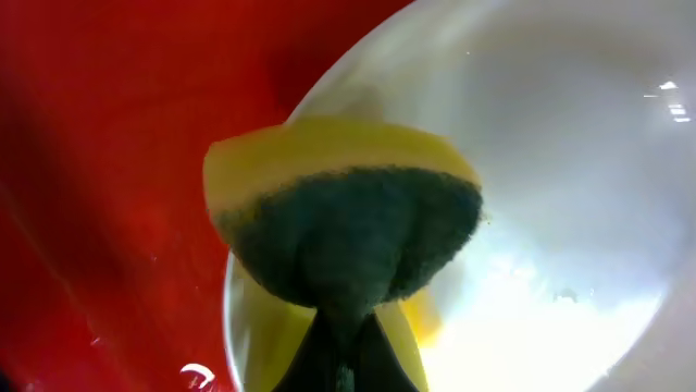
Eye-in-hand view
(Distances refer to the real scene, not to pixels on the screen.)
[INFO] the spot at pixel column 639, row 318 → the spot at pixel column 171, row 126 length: 18.5 cm.
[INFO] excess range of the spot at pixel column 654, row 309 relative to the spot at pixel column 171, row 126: 4.3 cm.
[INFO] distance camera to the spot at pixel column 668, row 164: 12.4 cm.
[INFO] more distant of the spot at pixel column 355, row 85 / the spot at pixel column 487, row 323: The spot at pixel column 487, row 323.
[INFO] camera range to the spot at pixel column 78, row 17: 8.7 cm.
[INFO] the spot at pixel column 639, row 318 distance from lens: 14.1 cm.
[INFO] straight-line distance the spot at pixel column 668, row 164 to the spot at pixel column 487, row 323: 8.5 cm.
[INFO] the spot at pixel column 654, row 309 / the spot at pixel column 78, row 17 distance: 21.7 cm.
